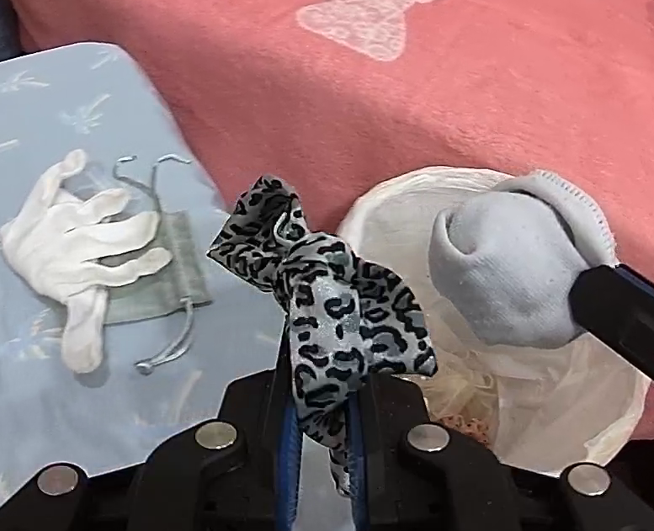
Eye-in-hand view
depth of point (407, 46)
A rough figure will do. 0.45 m
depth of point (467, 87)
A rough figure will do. 0.43 m
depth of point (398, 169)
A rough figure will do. 0.44 m
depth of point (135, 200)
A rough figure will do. 0.34 m
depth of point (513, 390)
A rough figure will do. 0.48 m
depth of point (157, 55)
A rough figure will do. 0.47 m
